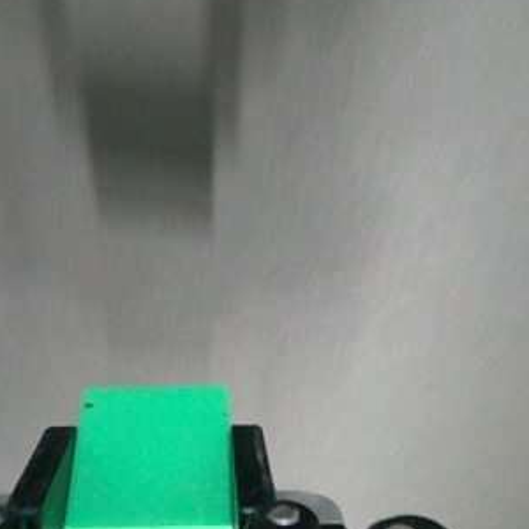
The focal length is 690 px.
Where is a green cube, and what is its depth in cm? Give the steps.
Location: (152, 487)
Opposite edges: (68, 494), (236, 489)
Size in the image = √((236 - 68)² + (494 - 489)²) = 168 px
Real size ≈ 3.4 cm
Depth = focal length × real size / size in the image = 690 × 3.4 / 168 = 14.0 cm
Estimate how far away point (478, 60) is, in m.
0.17
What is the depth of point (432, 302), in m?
0.21
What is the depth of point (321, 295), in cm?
21.9
